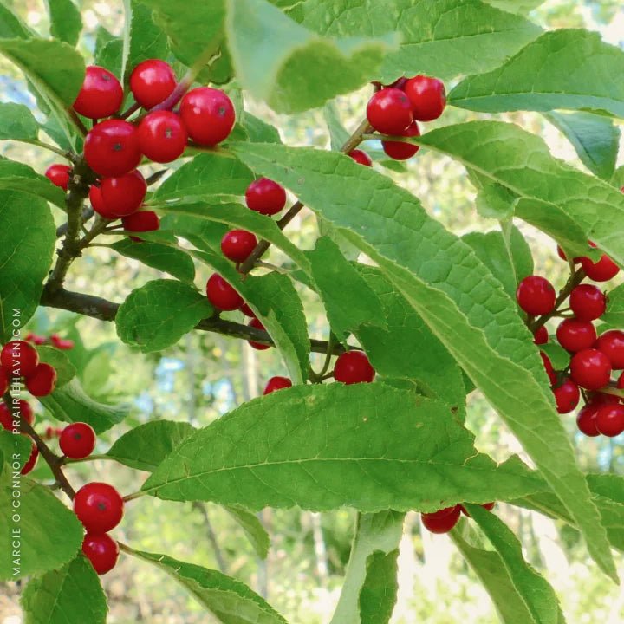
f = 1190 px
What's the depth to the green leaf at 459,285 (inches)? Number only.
6.1

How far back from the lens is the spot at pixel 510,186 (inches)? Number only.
7.3

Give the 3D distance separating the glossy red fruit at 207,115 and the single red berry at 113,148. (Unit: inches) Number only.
0.6

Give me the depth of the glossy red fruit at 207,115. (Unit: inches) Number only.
6.2

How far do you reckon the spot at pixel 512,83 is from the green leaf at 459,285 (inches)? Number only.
2.2

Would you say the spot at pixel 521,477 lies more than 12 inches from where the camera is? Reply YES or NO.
NO.

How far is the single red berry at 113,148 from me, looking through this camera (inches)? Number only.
6.4

